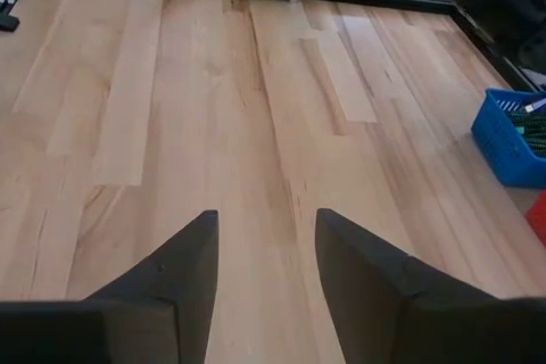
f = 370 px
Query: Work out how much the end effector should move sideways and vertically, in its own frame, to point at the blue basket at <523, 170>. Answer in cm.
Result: The gripper should go 28.8 centimeters to the right and 8.5 centimeters down.
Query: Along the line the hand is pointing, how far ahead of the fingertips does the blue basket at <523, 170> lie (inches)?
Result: Something like 10.2 inches.
